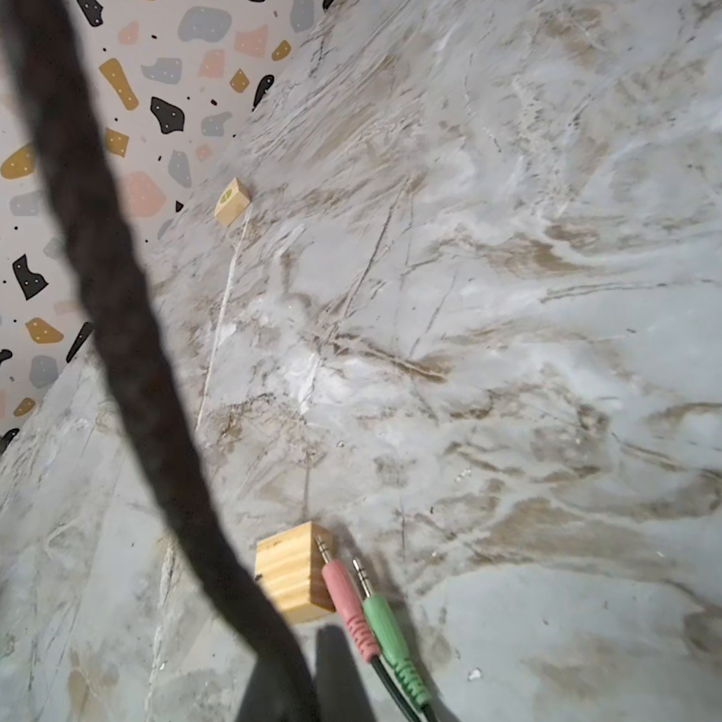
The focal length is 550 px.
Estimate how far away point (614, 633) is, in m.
0.143
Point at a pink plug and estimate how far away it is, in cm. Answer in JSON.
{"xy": [341, 587], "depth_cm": 19.9}
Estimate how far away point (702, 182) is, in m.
0.190
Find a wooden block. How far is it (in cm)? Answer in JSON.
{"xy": [286, 553], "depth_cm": 21.5}
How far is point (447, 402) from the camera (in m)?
0.217
